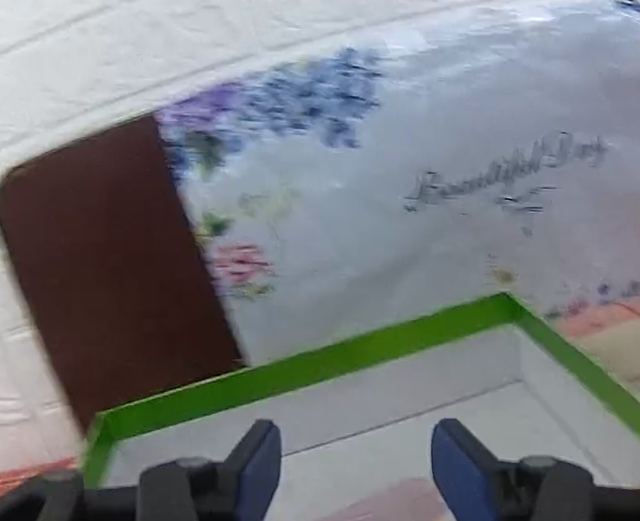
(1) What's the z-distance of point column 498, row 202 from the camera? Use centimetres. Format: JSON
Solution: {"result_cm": 43.9}
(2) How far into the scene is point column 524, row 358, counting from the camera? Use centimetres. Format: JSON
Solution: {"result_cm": 36.0}
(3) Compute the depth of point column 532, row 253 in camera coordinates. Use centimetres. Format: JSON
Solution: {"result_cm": 44.8}
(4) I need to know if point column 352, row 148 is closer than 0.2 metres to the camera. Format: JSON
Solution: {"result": false}
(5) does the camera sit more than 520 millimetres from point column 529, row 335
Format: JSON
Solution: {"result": false}
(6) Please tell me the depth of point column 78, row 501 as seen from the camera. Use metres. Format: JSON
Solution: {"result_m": 0.081}
